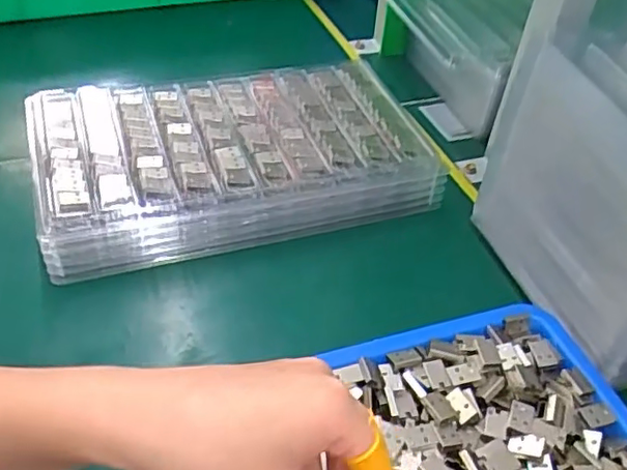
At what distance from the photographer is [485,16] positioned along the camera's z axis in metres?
0.68

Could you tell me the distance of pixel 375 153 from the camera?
1.599 ft

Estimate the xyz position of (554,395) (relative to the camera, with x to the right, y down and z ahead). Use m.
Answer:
(0.135, 0.090, 0.352)

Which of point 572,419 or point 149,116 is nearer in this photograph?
point 572,419

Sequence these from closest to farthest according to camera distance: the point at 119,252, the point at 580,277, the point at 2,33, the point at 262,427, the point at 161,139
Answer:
the point at 262,427 < the point at 580,277 < the point at 119,252 < the point at 161,139 < the point at 2,33

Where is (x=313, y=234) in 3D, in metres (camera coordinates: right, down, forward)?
(0.000, 0.000, 0.474)

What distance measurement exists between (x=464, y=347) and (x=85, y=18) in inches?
23.03

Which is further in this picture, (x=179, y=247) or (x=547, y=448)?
(x=179, y=247)

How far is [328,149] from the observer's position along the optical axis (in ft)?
1.58

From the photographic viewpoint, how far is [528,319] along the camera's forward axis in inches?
15.61

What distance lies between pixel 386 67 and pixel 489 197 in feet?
0.89

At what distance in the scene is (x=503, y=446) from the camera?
0.34 metres

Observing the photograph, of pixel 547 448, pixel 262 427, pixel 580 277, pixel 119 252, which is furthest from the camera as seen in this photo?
pixel 119 252

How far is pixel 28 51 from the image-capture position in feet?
2.29

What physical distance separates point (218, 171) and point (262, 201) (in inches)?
1.66

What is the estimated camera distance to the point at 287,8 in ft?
2.40

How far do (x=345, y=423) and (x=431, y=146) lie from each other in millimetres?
294

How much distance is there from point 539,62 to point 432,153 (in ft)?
0.38

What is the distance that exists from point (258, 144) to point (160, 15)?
15.04 inches

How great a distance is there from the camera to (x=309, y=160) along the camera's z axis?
0.48m

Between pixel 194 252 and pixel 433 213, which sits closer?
pixel 194 252

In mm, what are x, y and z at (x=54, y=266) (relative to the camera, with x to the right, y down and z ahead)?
(-172, 21, 418)

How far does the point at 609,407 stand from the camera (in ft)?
1.16
